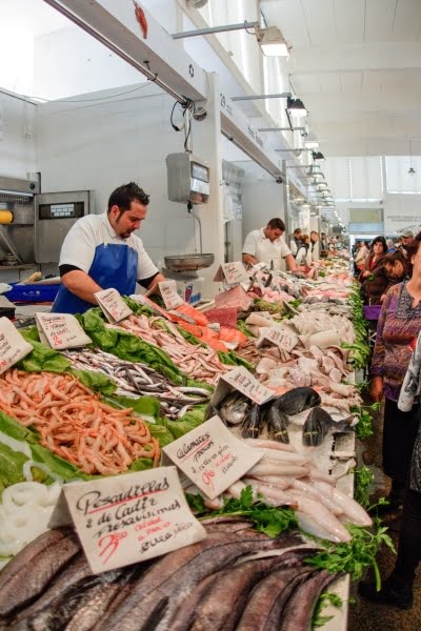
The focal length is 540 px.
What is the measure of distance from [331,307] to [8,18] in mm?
6573

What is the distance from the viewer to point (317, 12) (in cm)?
1220

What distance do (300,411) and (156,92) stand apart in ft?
20.1

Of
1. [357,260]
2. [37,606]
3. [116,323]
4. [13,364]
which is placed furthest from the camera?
[357,260]

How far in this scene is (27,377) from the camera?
8.51 feet

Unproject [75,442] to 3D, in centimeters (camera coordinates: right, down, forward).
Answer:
(-54, 50, 214)

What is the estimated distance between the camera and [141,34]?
4.61 meters

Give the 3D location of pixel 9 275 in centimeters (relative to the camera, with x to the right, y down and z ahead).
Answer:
(-295, -60, 797)

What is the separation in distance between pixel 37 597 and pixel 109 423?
1.05 m

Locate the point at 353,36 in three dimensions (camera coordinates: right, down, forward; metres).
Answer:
(3.62, -7.09, 13.73)

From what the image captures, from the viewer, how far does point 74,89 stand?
884 centimetres

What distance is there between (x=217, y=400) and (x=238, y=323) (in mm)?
2536

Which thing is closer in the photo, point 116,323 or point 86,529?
point 86,529

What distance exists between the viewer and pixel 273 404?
2646 millimetres

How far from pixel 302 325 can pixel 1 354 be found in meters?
2.95

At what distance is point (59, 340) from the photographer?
299 centimetres

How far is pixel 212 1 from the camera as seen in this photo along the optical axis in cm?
865

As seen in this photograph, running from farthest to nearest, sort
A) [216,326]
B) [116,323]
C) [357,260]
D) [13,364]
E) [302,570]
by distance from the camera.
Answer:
[357,260] > [216,326] > [116,323] > [13,364] > [302,570]

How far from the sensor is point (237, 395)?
2732 millimetres

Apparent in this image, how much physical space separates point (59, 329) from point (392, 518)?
2.91m

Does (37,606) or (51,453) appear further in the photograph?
(51,453)

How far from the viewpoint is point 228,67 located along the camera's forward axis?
344 inches

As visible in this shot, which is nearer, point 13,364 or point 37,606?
point 37,606
